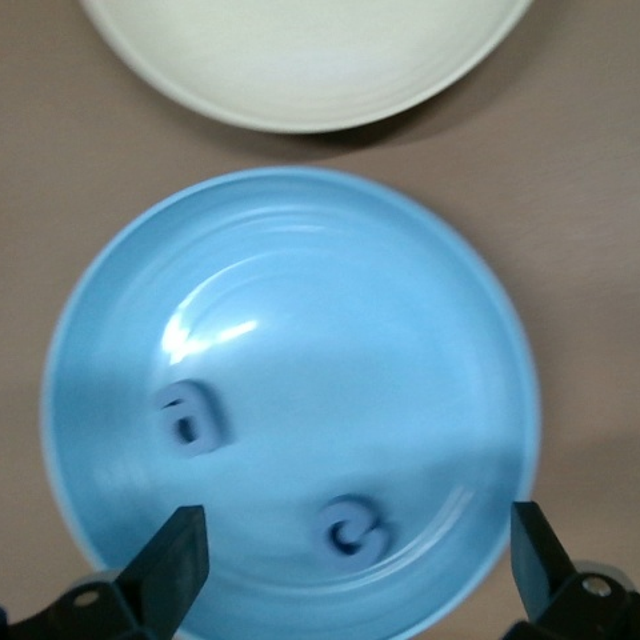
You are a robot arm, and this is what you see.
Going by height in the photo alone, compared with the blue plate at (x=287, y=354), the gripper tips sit lower.
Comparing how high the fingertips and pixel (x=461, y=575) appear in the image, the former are higher.
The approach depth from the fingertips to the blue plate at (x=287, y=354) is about 2.7 in.
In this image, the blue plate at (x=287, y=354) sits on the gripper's left.
